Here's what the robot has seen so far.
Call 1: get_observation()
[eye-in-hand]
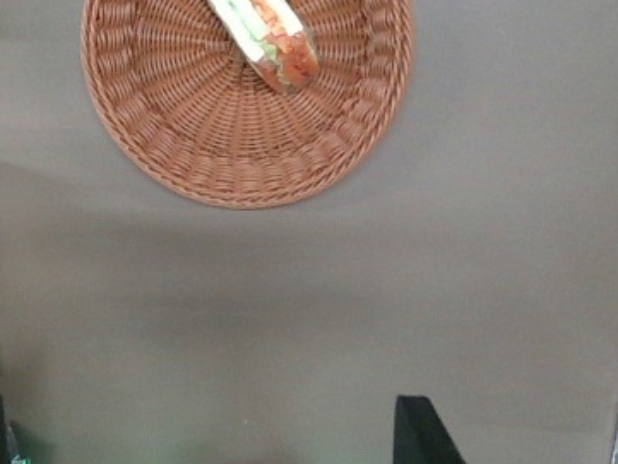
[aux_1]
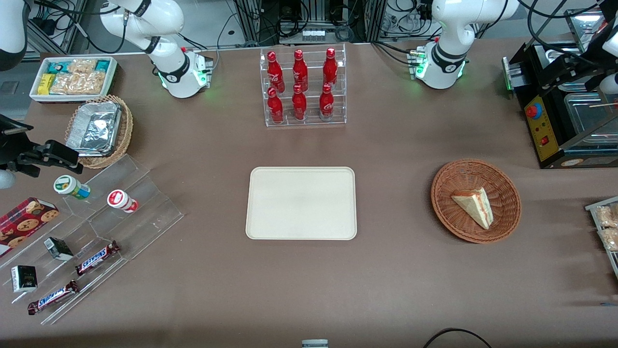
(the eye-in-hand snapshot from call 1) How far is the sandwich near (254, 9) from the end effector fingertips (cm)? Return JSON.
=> {"value_cm": 41.5}
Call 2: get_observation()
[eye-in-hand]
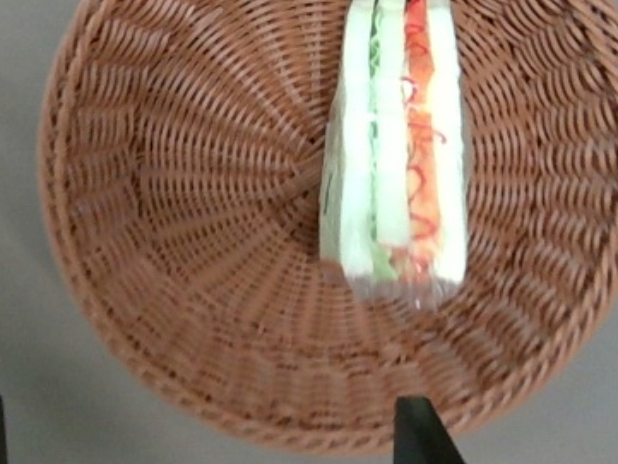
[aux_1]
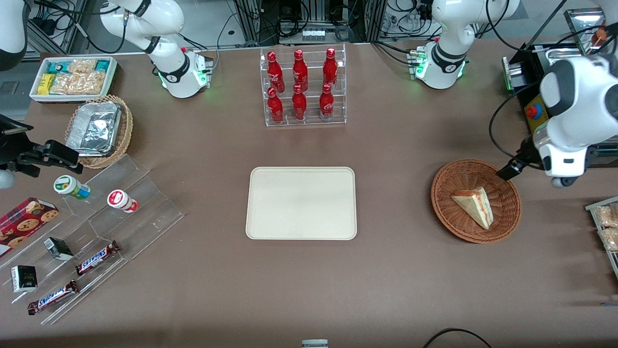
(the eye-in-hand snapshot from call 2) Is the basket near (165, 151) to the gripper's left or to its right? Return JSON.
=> {"value": "left"}
